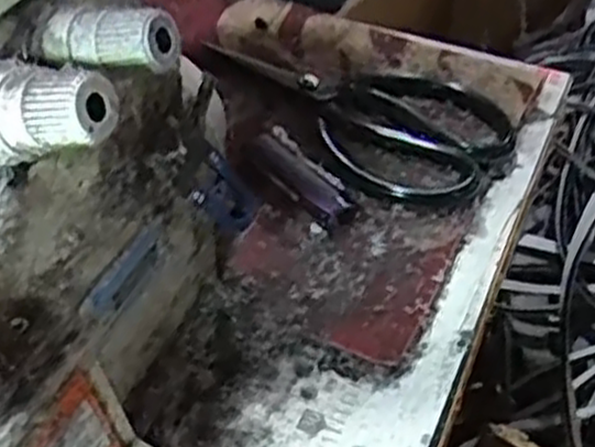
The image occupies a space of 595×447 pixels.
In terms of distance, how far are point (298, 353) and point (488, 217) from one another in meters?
0.142

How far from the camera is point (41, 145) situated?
8.43 inches

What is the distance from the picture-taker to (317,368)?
390mm

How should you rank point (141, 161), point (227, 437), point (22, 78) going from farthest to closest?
1. point (227, 437)
2. point (141, 161)
3. point (22, 78)

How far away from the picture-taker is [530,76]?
558mm

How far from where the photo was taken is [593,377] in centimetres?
69.0

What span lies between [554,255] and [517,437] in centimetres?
29.2

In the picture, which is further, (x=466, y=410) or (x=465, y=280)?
(x=466, y=410)

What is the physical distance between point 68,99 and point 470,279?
0.281 meters

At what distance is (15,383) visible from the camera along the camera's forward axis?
24.9cm

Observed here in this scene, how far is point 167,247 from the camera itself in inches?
14.00

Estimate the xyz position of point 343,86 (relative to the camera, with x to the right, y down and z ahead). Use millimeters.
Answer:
(29, -86, 534)

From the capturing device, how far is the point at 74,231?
0.928ft

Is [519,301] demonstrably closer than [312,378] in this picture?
No

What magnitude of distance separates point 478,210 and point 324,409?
15.3cm

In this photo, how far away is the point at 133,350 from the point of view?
0.353 meters

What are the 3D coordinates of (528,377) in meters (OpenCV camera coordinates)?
(0.194, 0.129, 0.704)

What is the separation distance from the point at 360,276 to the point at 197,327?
0.282ft

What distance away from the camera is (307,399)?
0.382m

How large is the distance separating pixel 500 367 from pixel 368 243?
1.087ft

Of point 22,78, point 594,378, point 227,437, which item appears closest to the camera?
point 22,78

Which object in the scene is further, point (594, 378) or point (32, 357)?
point (594, 378)

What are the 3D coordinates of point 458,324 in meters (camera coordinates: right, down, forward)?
(0.079, 0.050, 0.415)
